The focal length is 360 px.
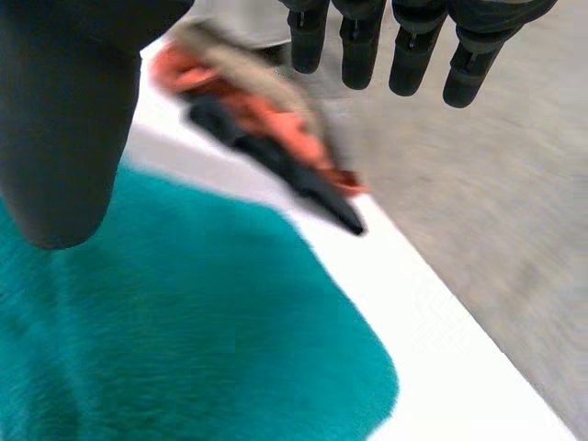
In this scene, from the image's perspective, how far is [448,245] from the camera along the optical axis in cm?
63.1

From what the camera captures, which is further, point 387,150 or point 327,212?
point 387,150

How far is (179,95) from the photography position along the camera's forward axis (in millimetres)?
442

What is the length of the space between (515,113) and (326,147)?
33.9 cm

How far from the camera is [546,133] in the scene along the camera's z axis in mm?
558

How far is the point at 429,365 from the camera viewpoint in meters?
0.36

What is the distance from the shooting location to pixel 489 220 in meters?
0.59

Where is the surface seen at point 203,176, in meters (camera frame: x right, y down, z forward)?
(-0.086, -0.040, 0.355)

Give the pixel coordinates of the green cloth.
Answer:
[185,322]

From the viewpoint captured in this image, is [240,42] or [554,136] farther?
[554,136]

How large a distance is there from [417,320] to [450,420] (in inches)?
4.99

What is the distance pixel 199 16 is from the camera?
459 millimetres

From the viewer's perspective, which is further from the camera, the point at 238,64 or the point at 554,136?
the point at 554,136

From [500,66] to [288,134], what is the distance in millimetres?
428

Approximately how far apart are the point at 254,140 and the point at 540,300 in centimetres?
47.4

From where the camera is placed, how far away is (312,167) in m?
0.47

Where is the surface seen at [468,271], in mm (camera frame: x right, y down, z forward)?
(296, 90, 602)

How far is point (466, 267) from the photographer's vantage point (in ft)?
1.98
